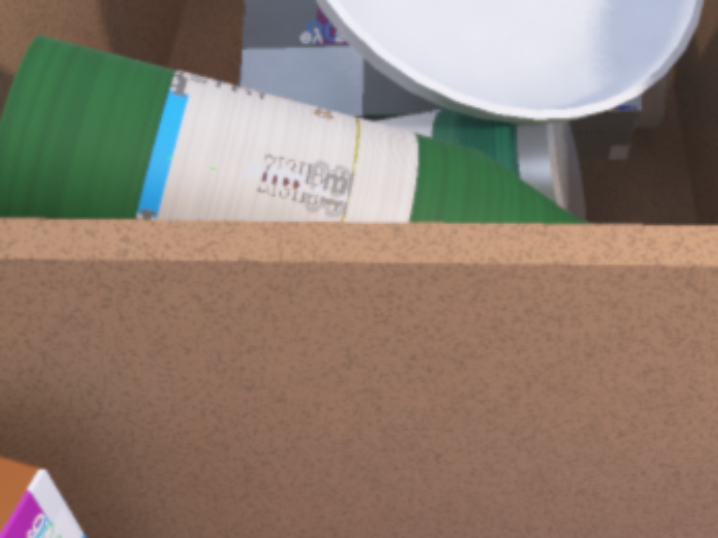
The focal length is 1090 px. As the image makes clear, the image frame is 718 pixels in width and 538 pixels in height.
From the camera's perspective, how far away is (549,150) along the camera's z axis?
372 mm

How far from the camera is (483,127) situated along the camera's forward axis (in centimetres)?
38.3

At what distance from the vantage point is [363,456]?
308mm

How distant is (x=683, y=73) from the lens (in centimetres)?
54.3

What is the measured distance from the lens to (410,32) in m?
0.39

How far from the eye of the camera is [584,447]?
29.7 centimetres

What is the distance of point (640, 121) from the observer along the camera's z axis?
20.59 inches

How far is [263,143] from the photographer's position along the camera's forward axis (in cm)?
31.6

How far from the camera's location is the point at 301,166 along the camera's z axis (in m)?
0.32
